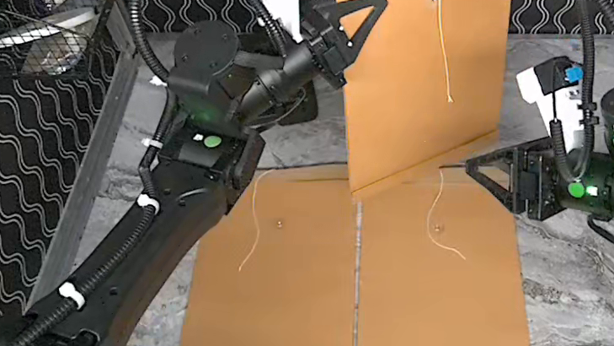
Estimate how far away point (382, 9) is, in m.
0.665
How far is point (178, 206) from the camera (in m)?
0.528
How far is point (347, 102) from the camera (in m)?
0.705
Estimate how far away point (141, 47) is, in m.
0.512
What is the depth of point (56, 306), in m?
0.438
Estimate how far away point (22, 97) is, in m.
0.919
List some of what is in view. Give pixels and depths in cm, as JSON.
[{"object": "white object in black basket", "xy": [66, 2], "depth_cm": 87.1}]
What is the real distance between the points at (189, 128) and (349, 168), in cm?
21.4
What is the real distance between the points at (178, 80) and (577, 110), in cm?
35.9
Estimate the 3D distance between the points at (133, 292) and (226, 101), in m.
0.186
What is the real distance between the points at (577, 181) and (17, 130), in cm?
79.2
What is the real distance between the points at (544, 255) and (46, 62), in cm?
73.6
